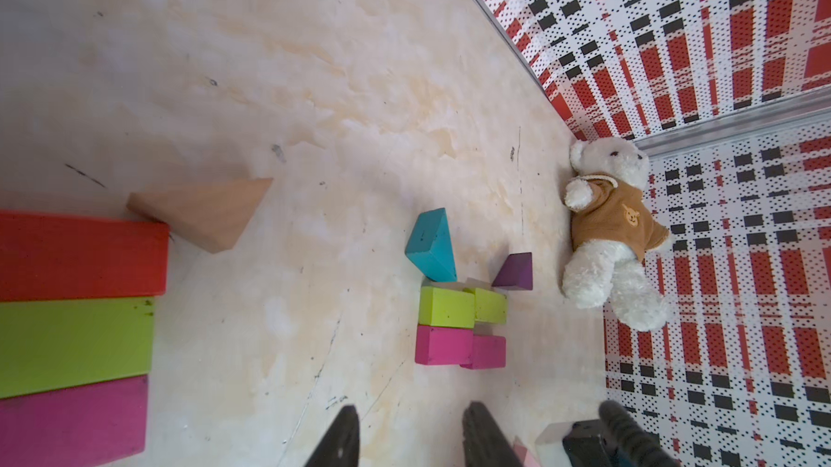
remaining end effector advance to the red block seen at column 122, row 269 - 46 millimeters
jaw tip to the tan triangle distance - 116 millimeters
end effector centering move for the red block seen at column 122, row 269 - left by 116 millimeters, up by 23 millimeters
